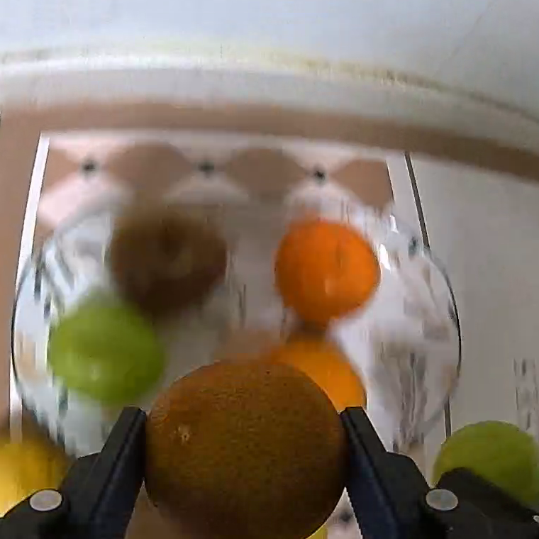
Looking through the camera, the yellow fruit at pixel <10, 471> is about 179 millimeters away.
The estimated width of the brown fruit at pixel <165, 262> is 63 millimeters.
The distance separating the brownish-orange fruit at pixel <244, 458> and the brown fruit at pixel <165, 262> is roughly 134 millimeters.
